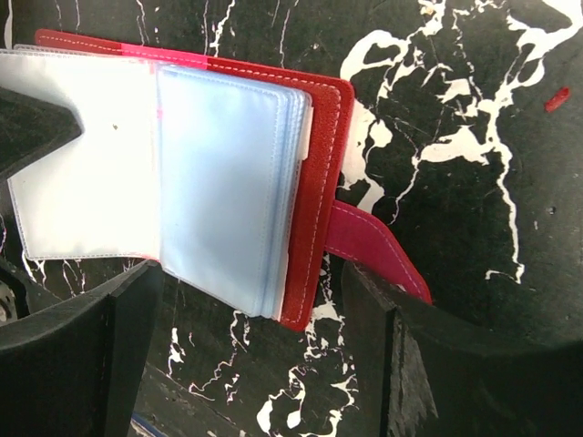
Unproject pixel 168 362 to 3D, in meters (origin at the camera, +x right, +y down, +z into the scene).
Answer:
(-0.076, 0.089, 0.237)

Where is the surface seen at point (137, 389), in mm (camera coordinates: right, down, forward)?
(-47, 52, 116)

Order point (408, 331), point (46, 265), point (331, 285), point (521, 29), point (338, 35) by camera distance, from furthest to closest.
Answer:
1. point (46, 265)
2. point (331, 285)
3. point (338, 35)
4. point (521, 29)
5. point (408, 331)

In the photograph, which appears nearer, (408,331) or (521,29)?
(408,331)

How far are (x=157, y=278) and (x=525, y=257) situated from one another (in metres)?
0.121

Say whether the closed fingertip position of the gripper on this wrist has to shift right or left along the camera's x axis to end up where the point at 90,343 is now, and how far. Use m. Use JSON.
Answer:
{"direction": "left", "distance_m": 0.029}

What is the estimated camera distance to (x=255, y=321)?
0.190 metres

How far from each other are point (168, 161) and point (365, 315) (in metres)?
0.103

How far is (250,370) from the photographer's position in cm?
20.4

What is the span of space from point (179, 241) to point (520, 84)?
140 mm

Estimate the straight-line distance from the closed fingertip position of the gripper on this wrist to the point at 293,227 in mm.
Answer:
23

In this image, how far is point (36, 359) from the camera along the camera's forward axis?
6.5 cm

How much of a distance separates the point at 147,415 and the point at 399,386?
0.254 metres

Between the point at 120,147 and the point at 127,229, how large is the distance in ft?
0.136

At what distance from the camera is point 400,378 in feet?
0.279

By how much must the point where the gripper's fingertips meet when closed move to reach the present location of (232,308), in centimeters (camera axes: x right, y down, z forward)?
(-1.3, 2.5, 4.5)

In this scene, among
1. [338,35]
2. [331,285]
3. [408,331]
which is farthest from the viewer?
[331,285]

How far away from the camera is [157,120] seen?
0.526 feet

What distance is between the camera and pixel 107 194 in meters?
0.180

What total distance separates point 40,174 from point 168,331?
0.110 meters

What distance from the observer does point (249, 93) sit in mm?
136

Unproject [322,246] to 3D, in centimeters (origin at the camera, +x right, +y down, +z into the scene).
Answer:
(1.2, 1.0, 14.9)

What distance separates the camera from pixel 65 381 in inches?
2.89

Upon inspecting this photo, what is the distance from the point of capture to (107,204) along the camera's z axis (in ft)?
0.598

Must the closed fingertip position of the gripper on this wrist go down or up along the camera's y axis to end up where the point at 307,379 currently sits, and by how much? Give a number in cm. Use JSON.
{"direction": "down", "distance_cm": 5.7}

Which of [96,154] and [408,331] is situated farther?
[96,154]

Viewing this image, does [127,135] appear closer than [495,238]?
No
